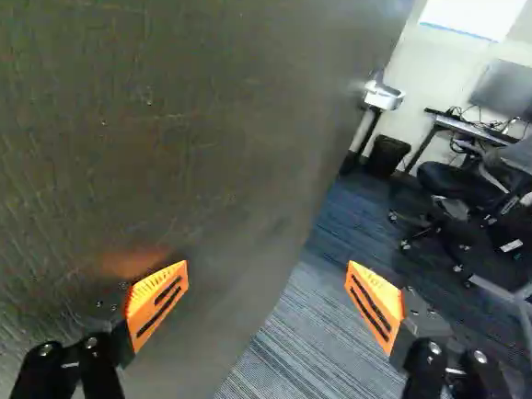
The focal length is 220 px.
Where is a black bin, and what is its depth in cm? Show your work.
Pixel: (388, 151)
Endpoints: (371, 152), (399, 162)
Size in the image = sqrt((399 - 371)^2 + (162 - 152)^2) = 30 px
True size ≈ 31.2 cm
Distance = focal length * true size / size in the image = 220 * 31.2 / 30 = 228.8 cm
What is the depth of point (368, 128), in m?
2.46
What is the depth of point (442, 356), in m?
0.10
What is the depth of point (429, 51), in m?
2.00
